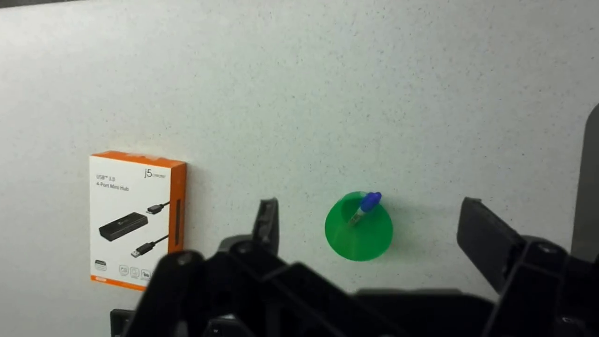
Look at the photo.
Operator: Please check if the cup at column 357, row 240's width goes beyond 0.034 meters.
Robot: Yes
Operator: Distance of the cup at column 357, row 240 from the lens, in m? Round it.
Robot: Roughly 0.39 meters
